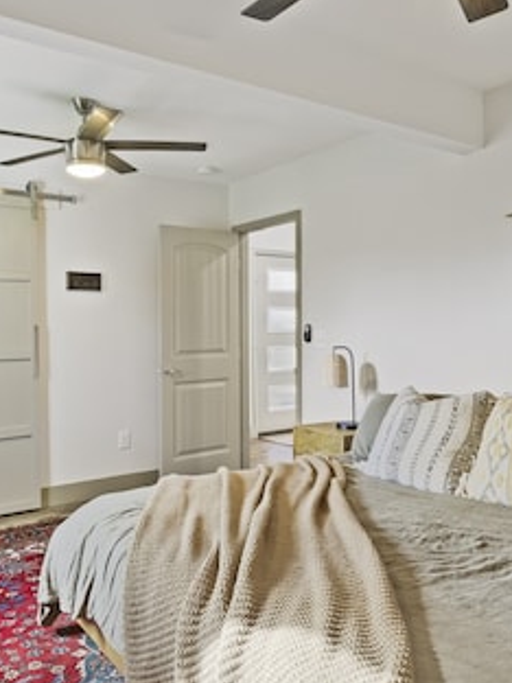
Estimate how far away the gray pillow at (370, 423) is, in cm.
323.2
